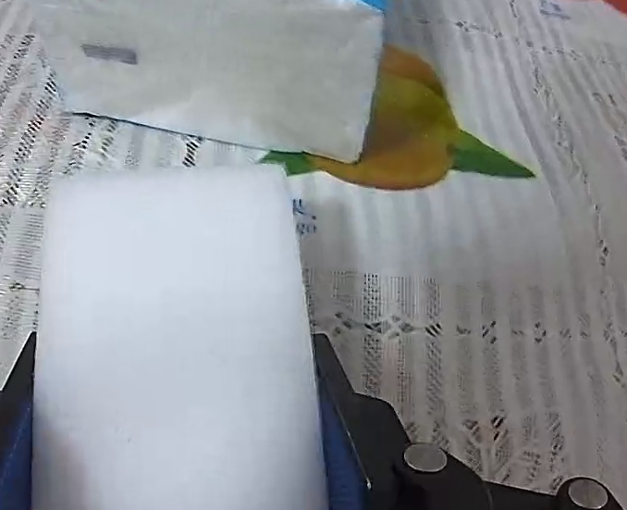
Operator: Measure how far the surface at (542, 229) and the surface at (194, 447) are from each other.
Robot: 12.0cm.
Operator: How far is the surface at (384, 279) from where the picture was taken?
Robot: 14.4cm.
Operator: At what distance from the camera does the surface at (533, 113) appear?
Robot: 18.6cm.
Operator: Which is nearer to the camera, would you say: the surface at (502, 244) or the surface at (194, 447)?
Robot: The surface at (194, 447).
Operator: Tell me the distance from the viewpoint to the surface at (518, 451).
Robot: 12.7cm.
